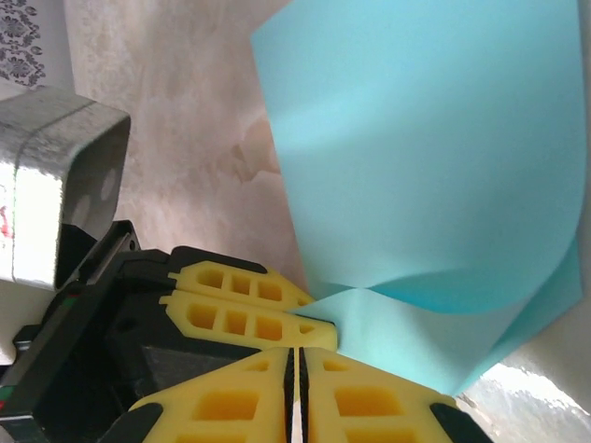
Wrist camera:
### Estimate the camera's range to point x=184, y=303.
12.5 centimeters

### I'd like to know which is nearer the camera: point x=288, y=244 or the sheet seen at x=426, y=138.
the sheet seen at x=426, y=138

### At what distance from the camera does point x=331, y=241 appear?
14.4 centimeters

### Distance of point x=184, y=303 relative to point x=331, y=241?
5.9 centimeters

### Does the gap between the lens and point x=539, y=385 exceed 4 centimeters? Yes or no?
yes

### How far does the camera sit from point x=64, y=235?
9.7 centimeters

